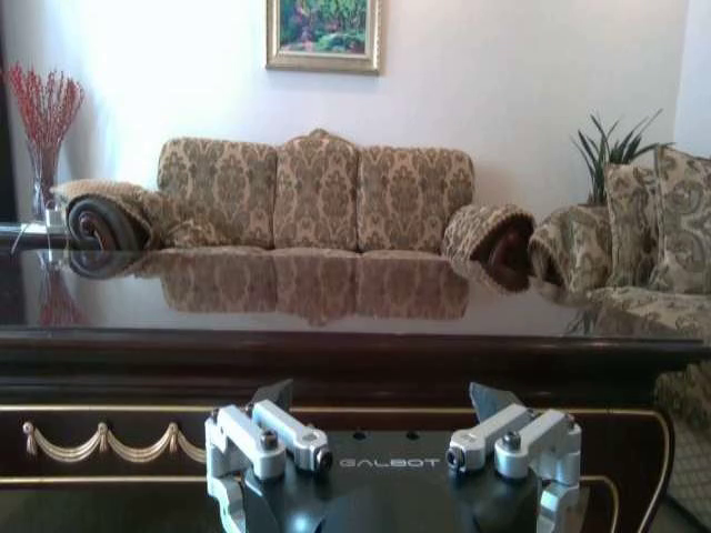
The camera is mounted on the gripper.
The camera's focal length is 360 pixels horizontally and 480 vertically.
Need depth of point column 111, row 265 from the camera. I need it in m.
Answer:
Roughly 1.04 meters.
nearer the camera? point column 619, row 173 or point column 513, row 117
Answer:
Point column 619, row 173.
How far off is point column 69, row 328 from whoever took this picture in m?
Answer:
Roughly 0.55 meters.
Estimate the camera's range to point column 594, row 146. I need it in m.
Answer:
Roughly 2.60 meters.
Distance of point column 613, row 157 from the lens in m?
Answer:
Roughly 2.41 meters.
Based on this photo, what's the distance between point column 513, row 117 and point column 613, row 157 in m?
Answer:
Roughly 0.68 meters.
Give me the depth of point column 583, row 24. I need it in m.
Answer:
Roughly 2.61 meters.
